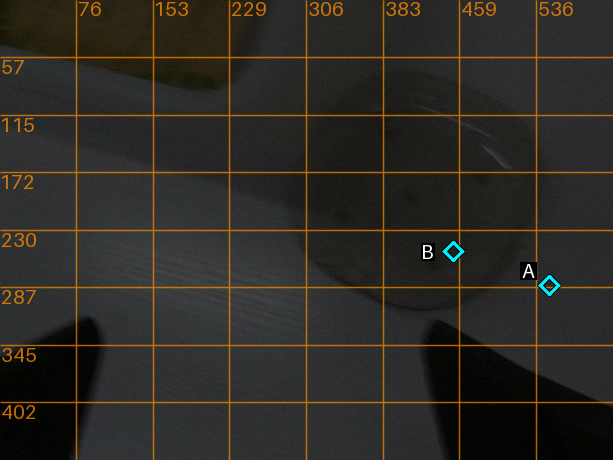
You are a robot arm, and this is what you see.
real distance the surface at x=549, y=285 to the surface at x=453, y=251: 6 cm
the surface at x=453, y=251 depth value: 34 cm
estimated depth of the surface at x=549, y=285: 33 cm
